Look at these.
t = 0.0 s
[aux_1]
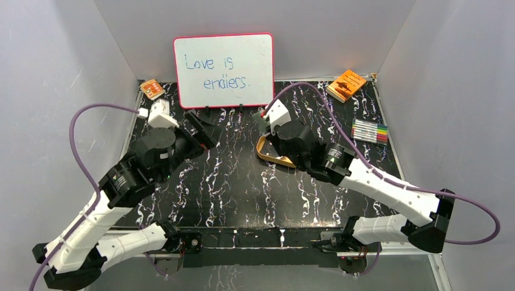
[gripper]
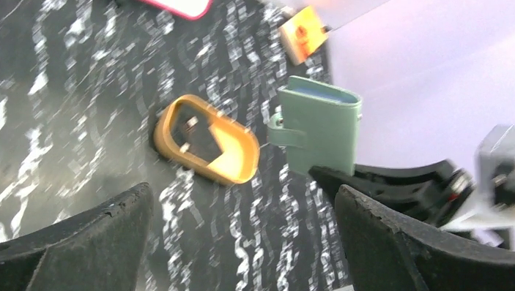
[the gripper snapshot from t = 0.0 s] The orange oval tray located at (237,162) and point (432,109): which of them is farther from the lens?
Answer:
Point (432,109)
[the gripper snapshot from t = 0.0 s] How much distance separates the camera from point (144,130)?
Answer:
497 mm
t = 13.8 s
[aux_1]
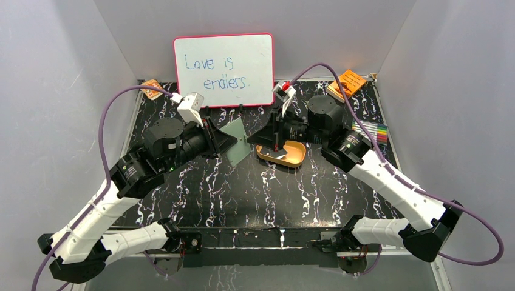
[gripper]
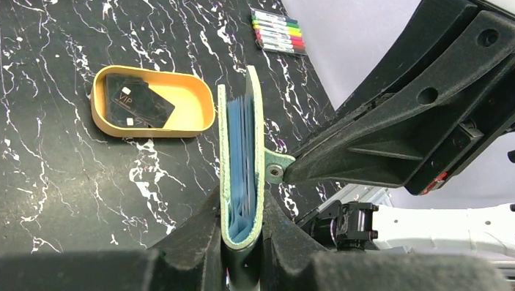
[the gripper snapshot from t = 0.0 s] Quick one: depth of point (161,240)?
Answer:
474 mm
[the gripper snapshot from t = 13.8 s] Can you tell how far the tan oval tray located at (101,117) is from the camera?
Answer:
428 mm
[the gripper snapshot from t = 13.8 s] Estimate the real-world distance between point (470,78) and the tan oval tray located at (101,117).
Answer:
420 mm
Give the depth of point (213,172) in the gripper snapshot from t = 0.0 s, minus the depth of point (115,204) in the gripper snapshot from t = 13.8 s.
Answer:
91 mm
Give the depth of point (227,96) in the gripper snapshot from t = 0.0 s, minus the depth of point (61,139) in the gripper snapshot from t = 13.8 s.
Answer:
210 mm
